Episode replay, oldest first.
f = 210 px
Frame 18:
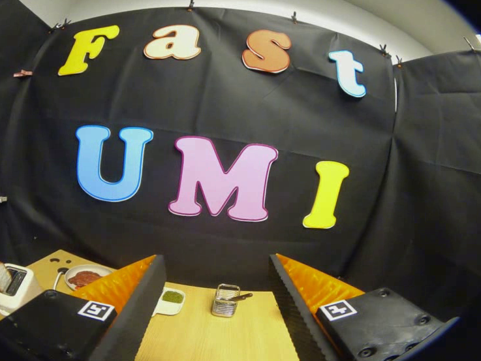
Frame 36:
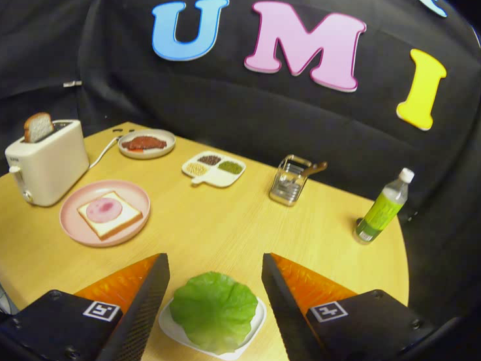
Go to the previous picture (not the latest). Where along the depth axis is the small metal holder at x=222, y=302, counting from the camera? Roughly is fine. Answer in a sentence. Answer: Relative to the camera, the small metal holder at x=222, y=302 sits at a depth of 551 mm.
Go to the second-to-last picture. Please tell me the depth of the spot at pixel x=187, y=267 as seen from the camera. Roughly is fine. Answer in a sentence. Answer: Seen from the camera, the spot at pixel x=187, y=267 lies at a depth of 742 mm.
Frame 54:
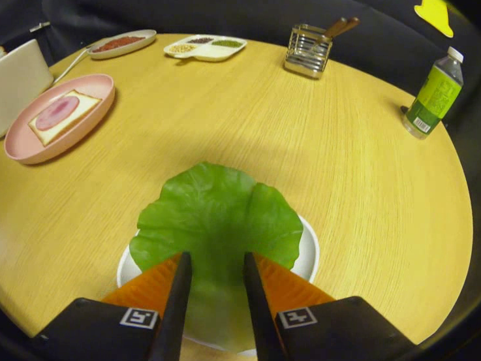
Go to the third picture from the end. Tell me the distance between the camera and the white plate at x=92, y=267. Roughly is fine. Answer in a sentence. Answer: The camera depth at the white plate at x=92, y=267 is 612 mm.
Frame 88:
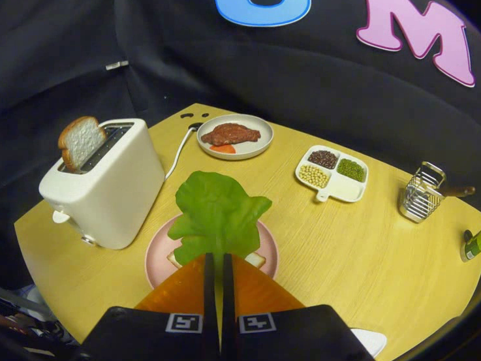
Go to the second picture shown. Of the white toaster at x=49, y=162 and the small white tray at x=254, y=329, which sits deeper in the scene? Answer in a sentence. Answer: Comparing how far the white toaster at x=49, y=162 and the small white tray at x=254, y=329 are from the camera, the farther is the white toaster.
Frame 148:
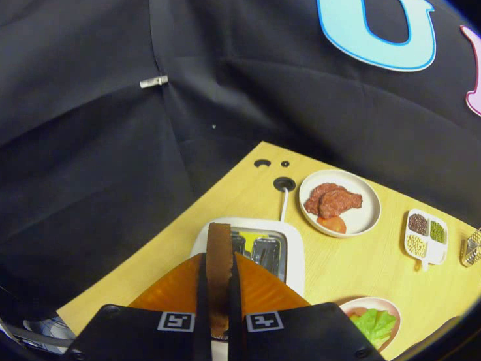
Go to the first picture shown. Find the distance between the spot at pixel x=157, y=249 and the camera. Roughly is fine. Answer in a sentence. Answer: Measured from the camera, the spot at pixel x=157, y=249 is 722 mm away.
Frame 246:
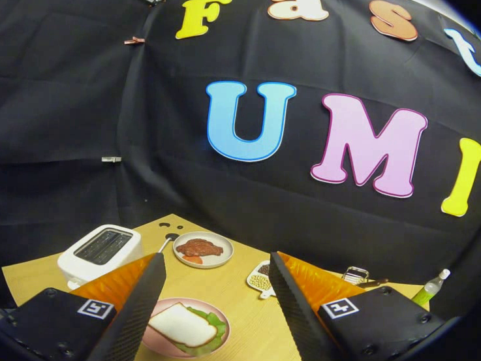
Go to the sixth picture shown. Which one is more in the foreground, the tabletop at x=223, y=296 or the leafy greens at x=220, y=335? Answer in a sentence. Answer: Checking the tabletop at x=223, y=296 against the leafy greens at x=220, y=335, the one with less depth is the leafy greens.
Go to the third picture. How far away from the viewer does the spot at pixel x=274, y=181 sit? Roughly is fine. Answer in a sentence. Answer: From the lens, the spot at pixel x=274, y=181 is about 199 mm away.
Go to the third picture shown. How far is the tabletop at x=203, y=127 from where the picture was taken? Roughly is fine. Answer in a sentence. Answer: From where the picture was taken, the tabletop at x=203, y=127 is about 243 mm away.
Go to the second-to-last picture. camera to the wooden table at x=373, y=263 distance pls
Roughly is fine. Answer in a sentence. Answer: The z-distance from the camera to the wooden table at x=373, y=263 is 342 mm.
